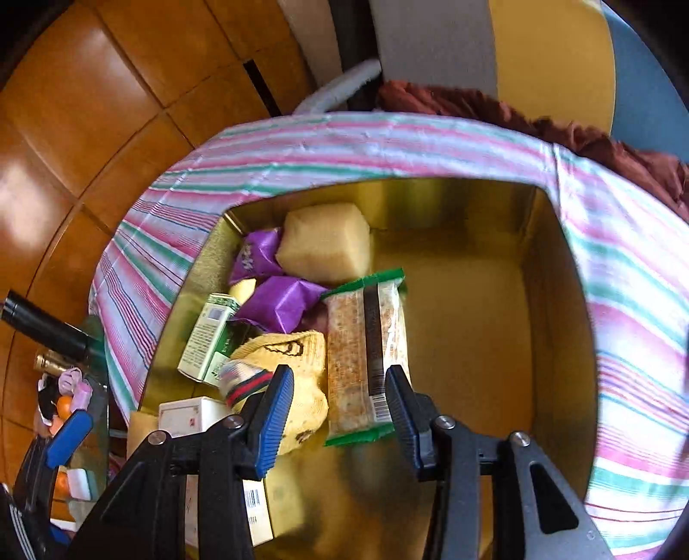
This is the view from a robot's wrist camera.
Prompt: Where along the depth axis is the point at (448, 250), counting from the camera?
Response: It's 7.4in away.

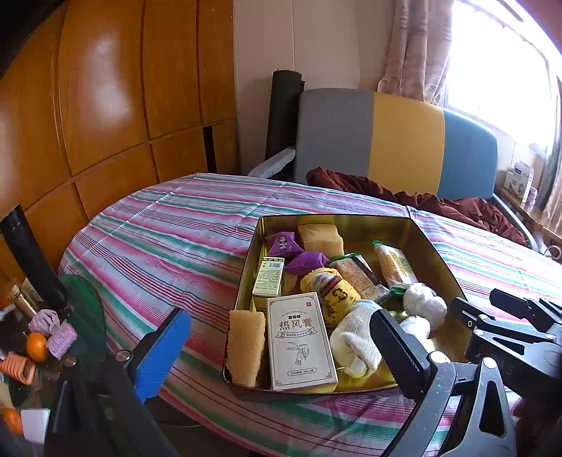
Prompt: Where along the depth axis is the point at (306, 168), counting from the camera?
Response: It's 41.4in away.

